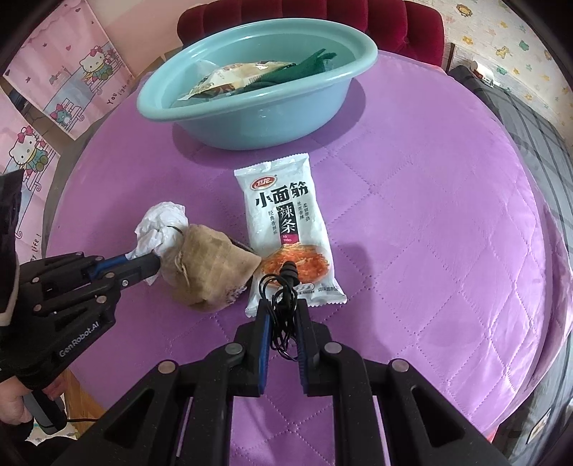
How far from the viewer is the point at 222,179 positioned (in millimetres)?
215

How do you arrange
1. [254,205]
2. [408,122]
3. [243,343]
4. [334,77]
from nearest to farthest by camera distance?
[243,343] → [334,77] → [254,205] → [408,122]

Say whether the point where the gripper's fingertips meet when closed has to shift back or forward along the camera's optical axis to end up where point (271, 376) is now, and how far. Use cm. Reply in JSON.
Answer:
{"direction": "forward", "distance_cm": 2.2}

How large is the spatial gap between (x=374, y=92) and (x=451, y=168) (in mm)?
149

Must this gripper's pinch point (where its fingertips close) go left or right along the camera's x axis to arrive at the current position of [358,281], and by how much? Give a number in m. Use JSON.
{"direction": "right", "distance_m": 0.057}

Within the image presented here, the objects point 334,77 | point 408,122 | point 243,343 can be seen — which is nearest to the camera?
point 243,343

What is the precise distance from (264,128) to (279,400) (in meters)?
0.227

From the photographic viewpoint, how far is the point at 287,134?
7.52 inches

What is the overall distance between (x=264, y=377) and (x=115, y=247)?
0.823ft

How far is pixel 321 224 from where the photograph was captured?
0.165 metres

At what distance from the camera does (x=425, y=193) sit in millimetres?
171

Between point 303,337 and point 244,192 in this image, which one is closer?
point 303,337

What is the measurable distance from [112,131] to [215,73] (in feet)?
1.007

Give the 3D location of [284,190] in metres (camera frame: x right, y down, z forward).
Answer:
(0.002, -0.048, 0.179)

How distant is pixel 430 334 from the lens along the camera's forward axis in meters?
0.136

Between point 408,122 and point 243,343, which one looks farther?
point 408,122

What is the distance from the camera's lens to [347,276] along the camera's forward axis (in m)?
0.164

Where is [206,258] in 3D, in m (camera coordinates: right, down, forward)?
(-0.049, 0.006, 0.135)

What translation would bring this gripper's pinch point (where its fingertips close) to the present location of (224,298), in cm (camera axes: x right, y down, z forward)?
(-4.1, -0.2, 1.6)

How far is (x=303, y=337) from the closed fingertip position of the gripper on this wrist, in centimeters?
4.6

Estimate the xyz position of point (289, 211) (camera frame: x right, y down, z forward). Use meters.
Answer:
(0.006, -0.030, 0.176)

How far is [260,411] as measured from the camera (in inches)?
5.64

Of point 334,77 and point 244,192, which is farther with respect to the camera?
point 244,192

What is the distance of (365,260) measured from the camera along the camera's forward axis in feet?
0.540

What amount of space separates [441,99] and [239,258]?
0.357 metres

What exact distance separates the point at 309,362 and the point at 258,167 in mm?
177

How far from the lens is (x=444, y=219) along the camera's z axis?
0.526ft
